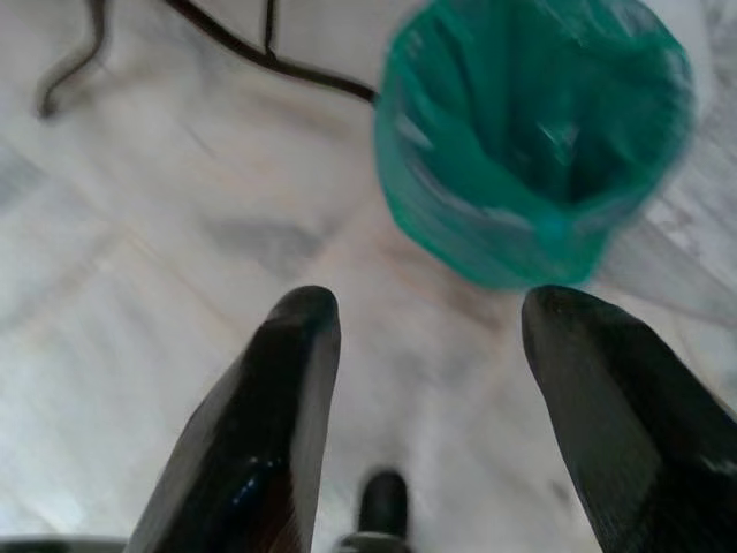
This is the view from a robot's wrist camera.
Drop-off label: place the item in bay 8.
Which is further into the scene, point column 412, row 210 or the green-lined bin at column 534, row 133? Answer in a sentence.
The green-lined bin at column 534, row 133 is deeper.
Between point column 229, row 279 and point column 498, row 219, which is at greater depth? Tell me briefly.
Point column 229, row 279, by depth.
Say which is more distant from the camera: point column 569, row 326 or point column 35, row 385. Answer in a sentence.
Point column 35, row 385 lies farther out.
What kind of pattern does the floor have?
Marble-like grey veins and patches
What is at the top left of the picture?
A thin, dark, curved rod-like frame
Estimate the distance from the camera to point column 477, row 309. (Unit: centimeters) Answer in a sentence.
The camera is 67.3 centimetres from point column 477, row 309.
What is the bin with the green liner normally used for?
It is used for holding rubbish.
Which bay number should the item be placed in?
Bay 8
